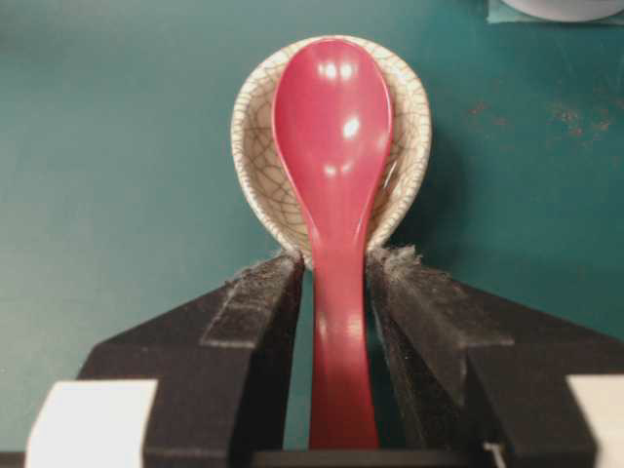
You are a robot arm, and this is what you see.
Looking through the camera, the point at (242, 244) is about 20.6cm away.
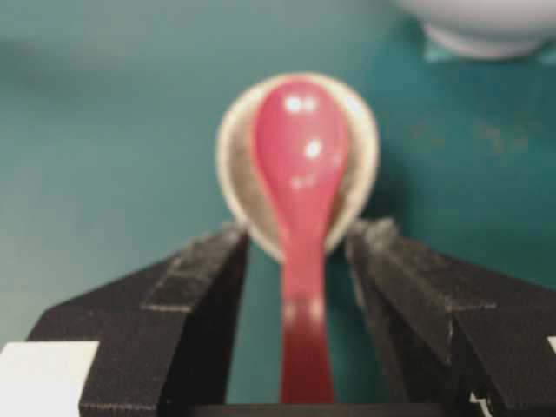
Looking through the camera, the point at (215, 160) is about 25.3cm away.
